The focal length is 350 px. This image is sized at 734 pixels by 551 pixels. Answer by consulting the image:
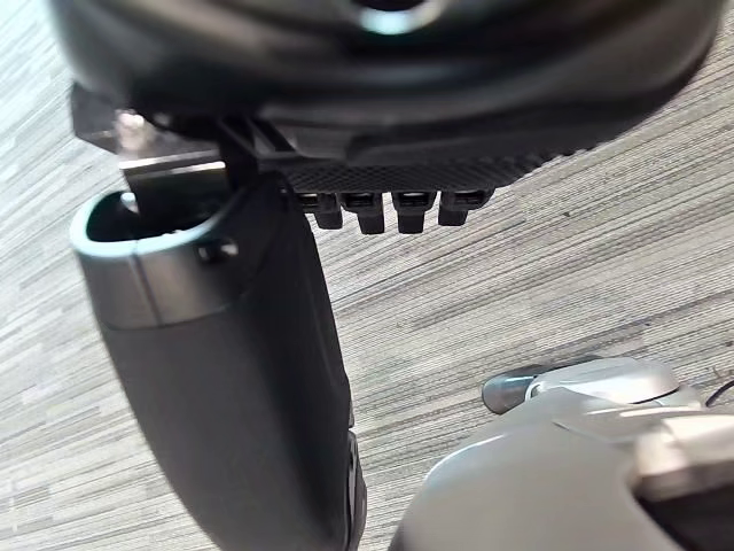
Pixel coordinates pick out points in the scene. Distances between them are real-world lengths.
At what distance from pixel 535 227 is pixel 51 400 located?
1.252 metres

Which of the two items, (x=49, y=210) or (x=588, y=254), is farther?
(x=49, y=210)

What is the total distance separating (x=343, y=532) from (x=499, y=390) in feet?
1.734

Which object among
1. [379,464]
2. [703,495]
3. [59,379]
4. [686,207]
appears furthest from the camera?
[59,379]

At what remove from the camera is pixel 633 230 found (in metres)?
0.515

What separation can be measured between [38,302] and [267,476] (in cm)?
133.7

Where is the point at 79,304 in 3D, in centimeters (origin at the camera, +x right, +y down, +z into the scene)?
(-79.6, 6.5, 92.2)

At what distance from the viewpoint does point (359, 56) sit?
4.0 cm

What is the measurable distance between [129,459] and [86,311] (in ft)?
1.319

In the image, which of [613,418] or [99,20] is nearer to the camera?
[99,20]

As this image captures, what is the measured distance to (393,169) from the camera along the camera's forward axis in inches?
2.59

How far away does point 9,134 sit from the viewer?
3.815 feet

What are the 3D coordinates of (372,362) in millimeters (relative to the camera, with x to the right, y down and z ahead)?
(-5, 149, 631)

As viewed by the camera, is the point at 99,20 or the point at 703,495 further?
the point at 703,495

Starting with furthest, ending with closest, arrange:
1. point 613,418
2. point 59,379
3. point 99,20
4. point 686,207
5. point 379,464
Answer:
point 59,379
point 379,464
point 686,207
point 613,418
point 99,20

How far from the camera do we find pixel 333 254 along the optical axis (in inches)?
26.52

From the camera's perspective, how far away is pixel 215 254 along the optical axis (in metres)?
0.041

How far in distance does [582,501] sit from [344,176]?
0.096m

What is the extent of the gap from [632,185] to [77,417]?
4.268 feet

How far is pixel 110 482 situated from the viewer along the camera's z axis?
2.661 feet

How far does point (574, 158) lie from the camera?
0.549 metres

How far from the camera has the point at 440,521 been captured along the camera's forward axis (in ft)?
0.306

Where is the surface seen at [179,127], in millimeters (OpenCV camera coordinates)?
(-24, -19, 42)
